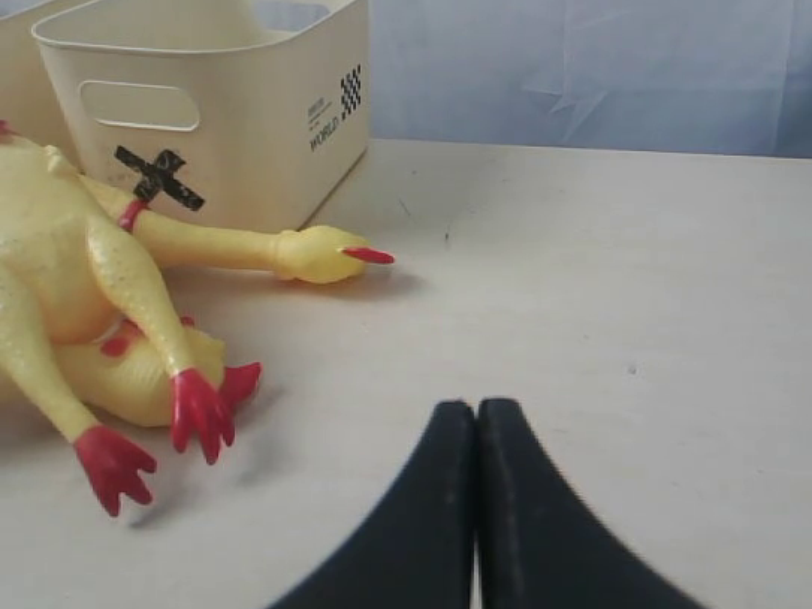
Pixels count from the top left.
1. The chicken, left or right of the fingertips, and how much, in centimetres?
18.9 cm to the left
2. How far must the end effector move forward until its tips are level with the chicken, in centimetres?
24.4 cm
